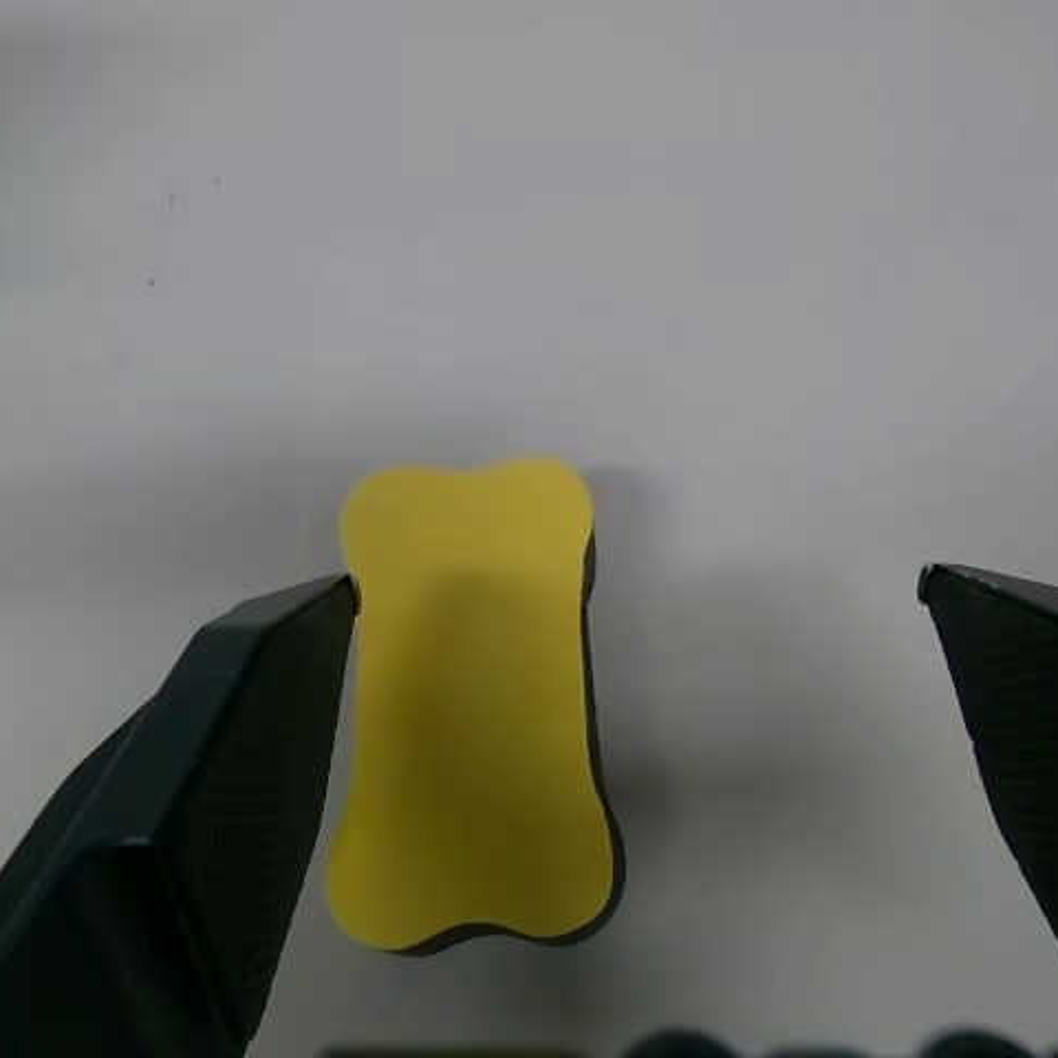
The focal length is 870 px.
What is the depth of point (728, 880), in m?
0.11
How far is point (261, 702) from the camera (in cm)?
7.3
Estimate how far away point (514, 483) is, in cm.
12.4
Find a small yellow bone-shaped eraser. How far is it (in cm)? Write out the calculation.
Pixel: (474, 702)
Edge pixels: (447, 471), (479, 932)
Size in pixels = √((479 − 447)² + (932 − 471)²) = 462 px
True size ≈ 6.1 cm
Depth = focal length × true size ÷ size in pixels = 870 × 6.1 ÷ 462 = 11.5 cm
